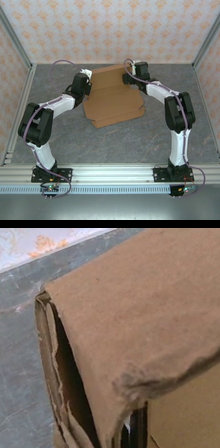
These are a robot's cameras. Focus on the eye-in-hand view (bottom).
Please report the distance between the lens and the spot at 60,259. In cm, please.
34.8 cm
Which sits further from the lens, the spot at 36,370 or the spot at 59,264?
the spot at 59,264
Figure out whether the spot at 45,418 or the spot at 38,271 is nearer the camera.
the spot at 45,418
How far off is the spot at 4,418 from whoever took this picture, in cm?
27.2 cm
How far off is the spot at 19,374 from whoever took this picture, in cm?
29.0 cm
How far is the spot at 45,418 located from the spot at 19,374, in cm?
4.7 cm
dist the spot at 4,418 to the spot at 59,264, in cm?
14.8 cm
